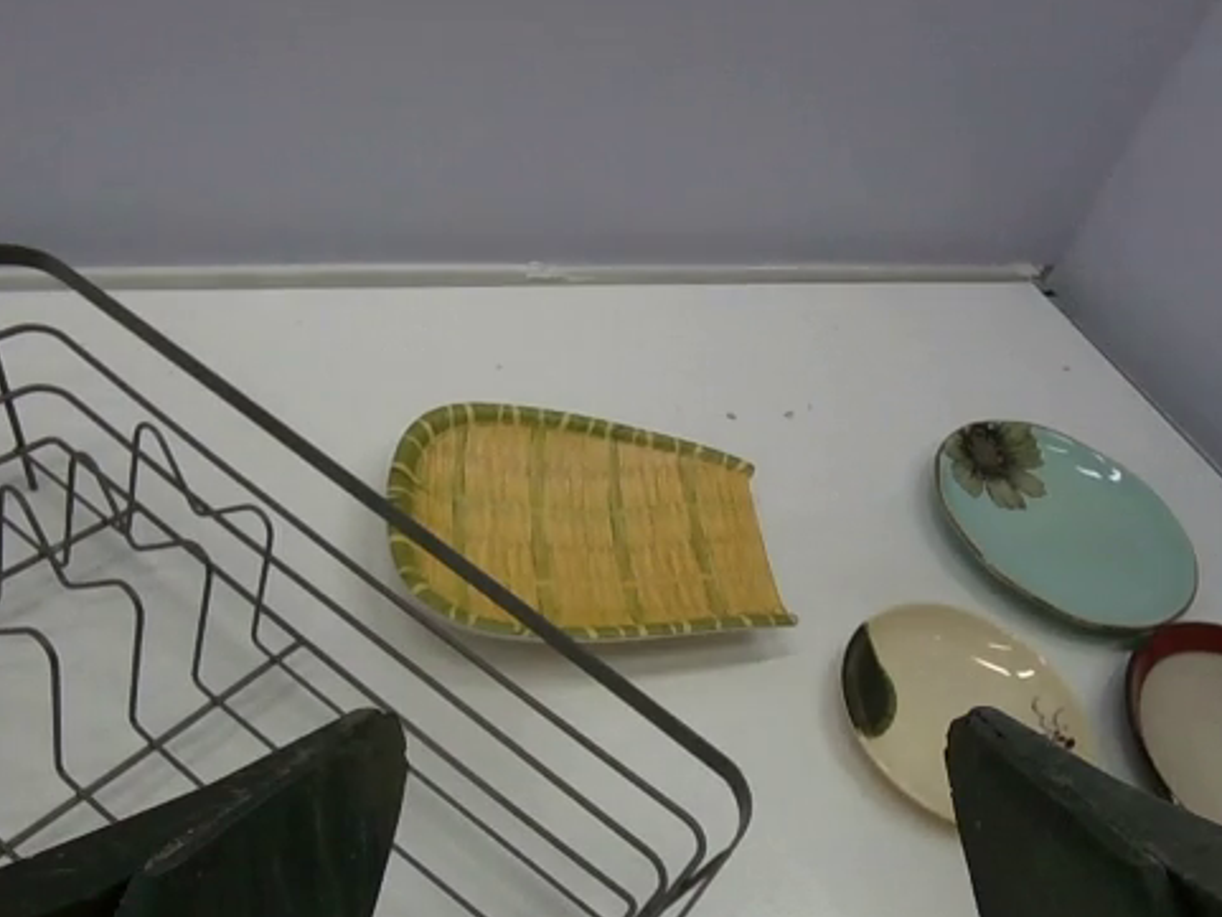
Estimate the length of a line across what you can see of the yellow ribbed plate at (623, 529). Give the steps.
Actual size ≈ 20.5 cm
Opposite edges: (389, 486), (767, 566)
Size in pixels = sqrt((767 - 389)^2 + (566 - 486)^2) = 386 px
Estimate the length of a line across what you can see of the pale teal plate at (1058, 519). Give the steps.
Actual size ≈ 19.6 cm
Opposite edges: (938, 451), (1190, 598)
Size in pixels = sqrt((1190 - 938)^2 + (598 - 451)^2) = 292 px
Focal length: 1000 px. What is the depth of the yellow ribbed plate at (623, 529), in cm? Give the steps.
Depth = focal length * actual size / size in pixels = 1000 * 20.5 / 386 = 53.1 cm
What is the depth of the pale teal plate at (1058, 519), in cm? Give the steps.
Depth = focal length * actual size / size in pixels = 1000 * 19.6 / 292 = 67.1 cm
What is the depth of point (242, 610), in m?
0.462
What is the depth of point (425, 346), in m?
0.628
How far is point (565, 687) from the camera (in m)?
0.489
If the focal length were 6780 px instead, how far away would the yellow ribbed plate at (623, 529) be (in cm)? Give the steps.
Depth = focal length * actual size / size in pixels = 6780 * 20.5 / 386 = 360.1 cm
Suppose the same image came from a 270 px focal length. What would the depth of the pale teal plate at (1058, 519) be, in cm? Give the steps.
Depth = focal length * actual size / size in pixels = 270 * 19.6 / 292 = 18.1 cm
